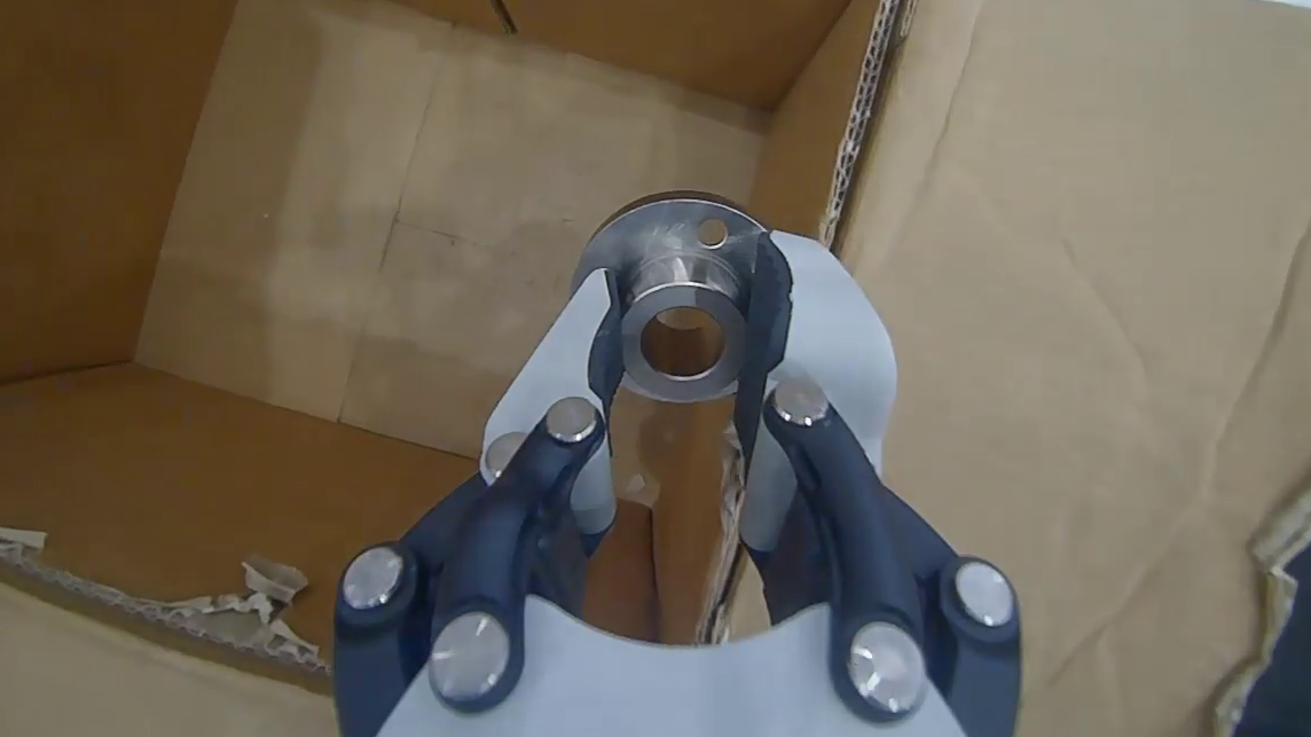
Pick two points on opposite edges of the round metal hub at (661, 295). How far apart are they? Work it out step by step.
Actual span ≈ 4.9 cm
Opposite edges: (645, 396), (679, 194)
Apparent span = √((679 − 645)² + (396 − 194)²) = 205 px
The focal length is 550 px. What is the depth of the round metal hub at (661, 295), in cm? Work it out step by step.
Depth = focal length × actual span / apparent span = 550 × 4.9 / 205 = 13.1 cm
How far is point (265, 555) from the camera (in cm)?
18.4
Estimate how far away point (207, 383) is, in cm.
28.3
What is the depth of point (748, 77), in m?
0.263
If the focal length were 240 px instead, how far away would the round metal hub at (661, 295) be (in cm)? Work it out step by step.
Depth = focal length × actual span / apparent span = 240 × 4.9 / 205 = 5.7 cm
